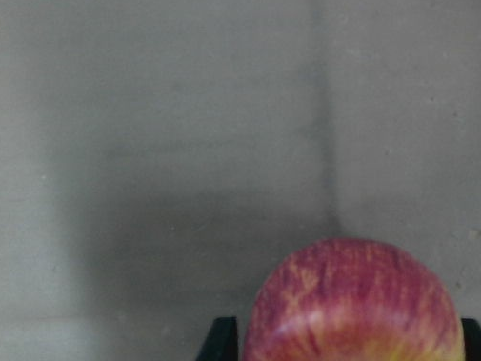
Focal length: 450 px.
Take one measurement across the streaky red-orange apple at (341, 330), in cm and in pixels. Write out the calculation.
Actual size ≈ 5.7 cm
Endpoints: (248, 330), (462, 330)
Apparent size = 462 - 248 = 214 px
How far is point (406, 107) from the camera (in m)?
0.16
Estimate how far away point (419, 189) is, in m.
0.16
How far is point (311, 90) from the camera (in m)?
0.16
